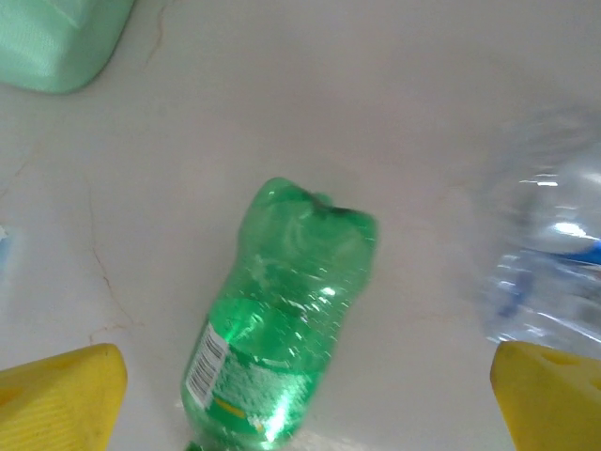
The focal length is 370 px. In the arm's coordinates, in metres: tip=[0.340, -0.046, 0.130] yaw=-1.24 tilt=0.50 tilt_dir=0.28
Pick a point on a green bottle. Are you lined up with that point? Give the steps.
Green bottle: pixel (266, 343)
Spot straight below the gripper: (303, 319)
Offset right in the image ≈ -0.015 m
Offset up in the image ≈ -0.009 m
Image right, in the arm's axes = (cos(yaw), sin(yaw)) = (cos(-1.24), sin(-1.24)) = (0.325, -0.946)
Image up, in the arm's axes = (-sin(yaw), cos(yaw)) = (0.946, 0.325)
Move = offset right × image right + offset up × image up = -0.015 × (0.325, -0.946) + (-0.009) × (0.946, 0.325) = (-0.013, 0.011) m
Target = tip + move = (0.340, -0.046) + (-0.013, 0.011) = (0.327, -0.035) m
Distance to move = √((-0.013)² + 0.011²) = 0.017 m
Lined up (within 0.02 m)? 0.017 < 0.02, so yes
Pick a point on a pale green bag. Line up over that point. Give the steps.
Pale green bag: pixel (57, 42)
Spot straight below the gripper: (303, 319)
Offset right in the image ≈ -0.114 m
Offset up in the image ≈ 0.128 m
Image right, in the arm's axes = (cos(yaw), sin(yaw)) = (cos(-1.24), sin(-1.24)) = (0.325, -0.946)
Image up, in the arm's axes = (-sin(yaw), cos(yaw)) = (0.946, 0.325)
Move = offset right × image right + offset up × image up = -0.114 × (0.325, -0.946) + 0.128 × (0.946, 0.325) = (0.084, 0.149) m
Target = tip + move = (0.340, -0.046) + (0.084, 0.149) = (0.424, 0.103) m
Distance to move = √(0.084² + 0.149²) = 0.171 m
Already lined up (within 0.02 m)? 0.171 ≥ 0.02, so no
